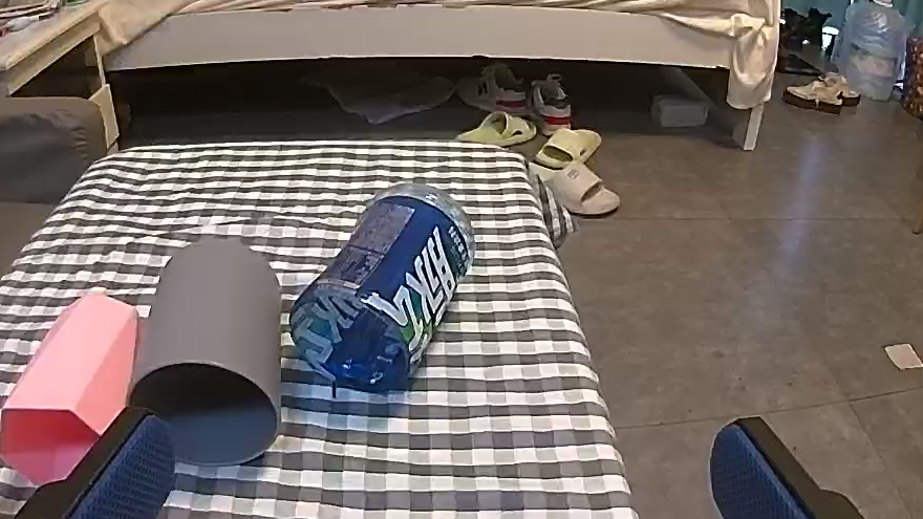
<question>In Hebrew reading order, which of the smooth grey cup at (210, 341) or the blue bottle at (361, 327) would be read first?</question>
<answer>The blue bottle.</answer>
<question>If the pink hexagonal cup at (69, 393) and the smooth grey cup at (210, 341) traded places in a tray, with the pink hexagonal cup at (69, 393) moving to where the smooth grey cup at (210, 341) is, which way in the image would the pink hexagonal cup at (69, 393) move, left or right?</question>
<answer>Right.</answer>
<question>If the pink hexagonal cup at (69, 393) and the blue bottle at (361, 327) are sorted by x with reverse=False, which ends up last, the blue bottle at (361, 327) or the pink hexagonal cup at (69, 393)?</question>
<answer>The blue bottle.</answer>
